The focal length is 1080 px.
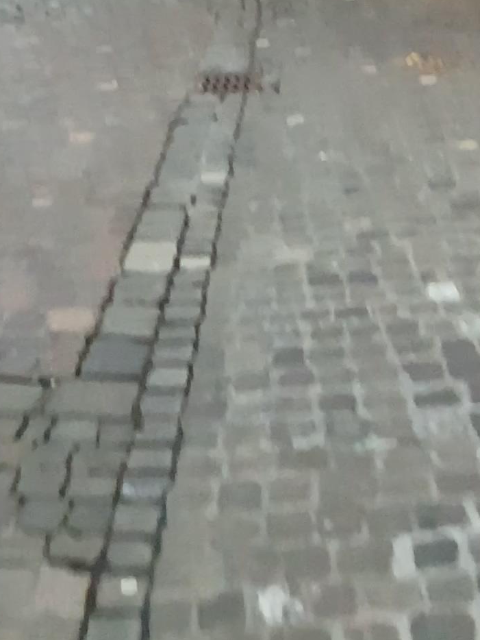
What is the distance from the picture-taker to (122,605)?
187 cm

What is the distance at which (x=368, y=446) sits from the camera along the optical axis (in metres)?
2.21

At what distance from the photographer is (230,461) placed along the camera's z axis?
2.21 m

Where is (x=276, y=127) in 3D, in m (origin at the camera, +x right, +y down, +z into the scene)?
(0.14, -0.73, 4.08)

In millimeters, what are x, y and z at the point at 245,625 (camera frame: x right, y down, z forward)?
(7, 481, 1799)

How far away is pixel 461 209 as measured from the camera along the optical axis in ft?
10.7

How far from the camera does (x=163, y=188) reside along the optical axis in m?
3.59

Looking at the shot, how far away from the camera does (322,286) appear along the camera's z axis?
2.85 metres

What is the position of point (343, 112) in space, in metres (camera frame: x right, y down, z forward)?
(0.41, -0.81, 4.19)

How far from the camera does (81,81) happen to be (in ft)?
15.7

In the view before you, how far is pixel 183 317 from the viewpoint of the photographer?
276cm

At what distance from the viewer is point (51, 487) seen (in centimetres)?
216
